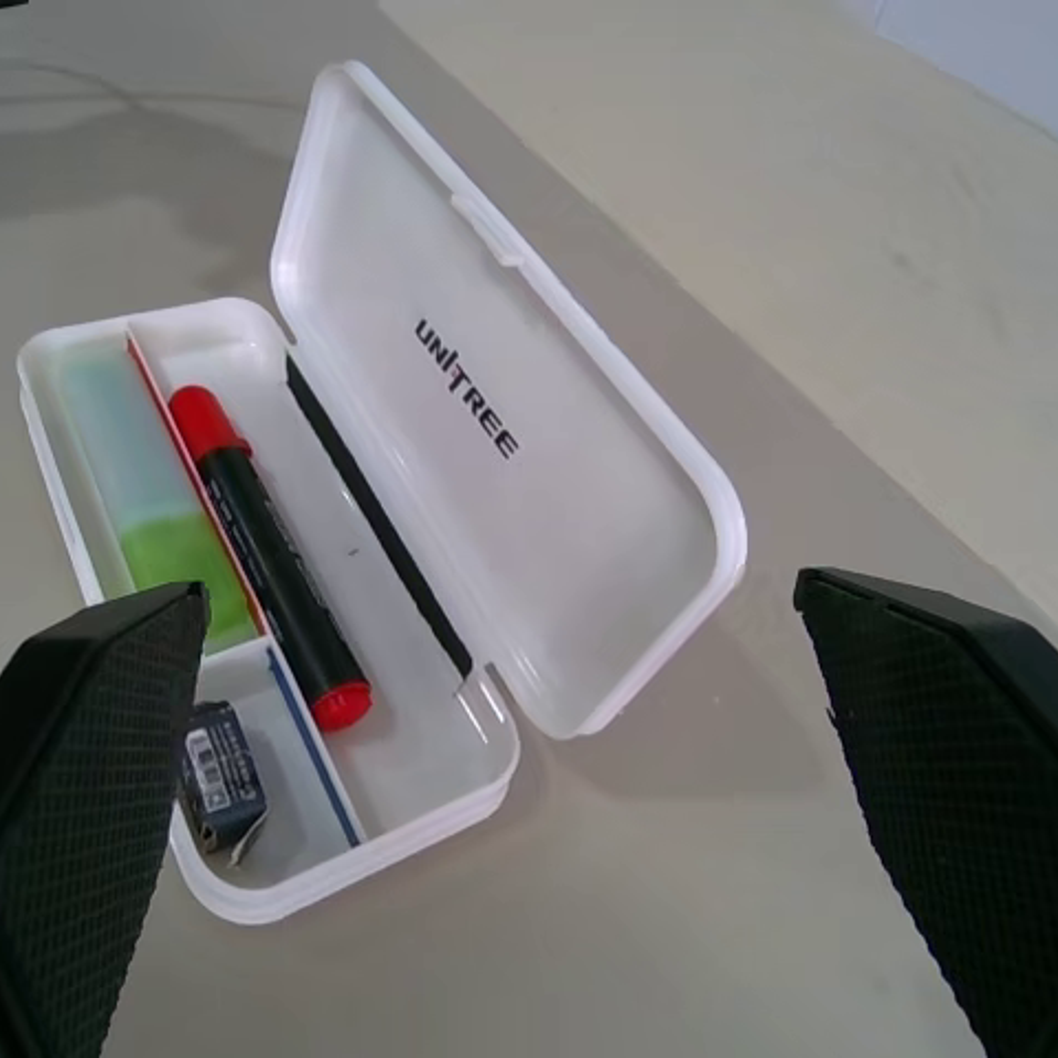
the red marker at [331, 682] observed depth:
8.8 inches
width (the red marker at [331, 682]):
0.6 inches
